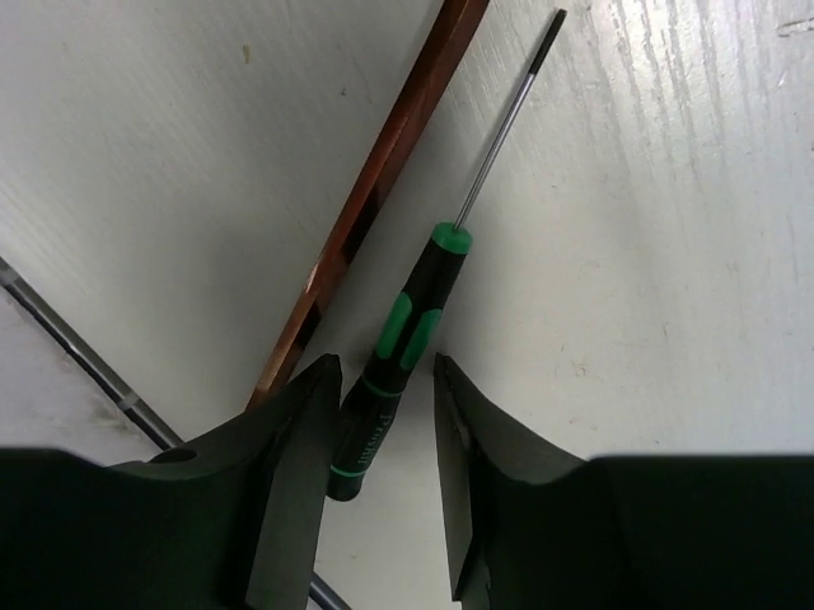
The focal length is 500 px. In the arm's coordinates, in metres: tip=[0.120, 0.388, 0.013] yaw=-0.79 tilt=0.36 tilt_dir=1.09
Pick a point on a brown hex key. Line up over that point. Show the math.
Brown hex key: at (382, 165)
Where the gripper would land: (386, 367)
Offset right in the image ≈ 0.001 m
Offset up in the image ≈ 0.062 m
Image right, in the arm's axes = (cos(yaw), sin(yaw)) = (cos(-0.79), sin(-0.79)) = (0.704, -0.710)
Image up, in the arm's axes = (-sin(yaw), cos(yaw)) = (0.710, 0.704)
Move = offset right × image right + offset up × image up = 0.001 × (0.704, -0.710) + 0.062 × (0.710, 0.704) = (0.045, 0.043) m
Goal = tip + move = (0.120, 0.388) + (0.045, 0.043) = (0.165, 0.431) m
Length of the move = √(0.045² + 0.043²) = 0.062 m
Lined up before moving (within 0.02 m)? 0.062 ≥ 0.02, so no
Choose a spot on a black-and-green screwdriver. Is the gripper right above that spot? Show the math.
Black-and-green screwdriver: at (405, 311)
Where the gripper would land: (386, 367)
Offset right in the image ≈ 0.007 m
Offset up in the image ≈ 0.027 m
Image right, in the arm's axes = (cos(yaw), sin(yaw)) = (cos(-0.79), sin(-0.79)) = (0.704, -0.710)
Image up, in the arm's axes = (-sin(yaw), cos(yaw)) = (0.710, 0.704)
Move = offset right × image right + offset up × image up = 0.007 × (0.704, -0.710) + 0.027 × (0.710, 0.704) = (0.024, 0.014) m
Goal = tip + move = (0.120, 0.388) + (0.024, 0.014) = (0.144, 0.402) m
Length of the move = √(0.024² + 0.014²) = 0.028 m
Lined up (within 0.02 m)? 0.028 ≥ 0.02, so no
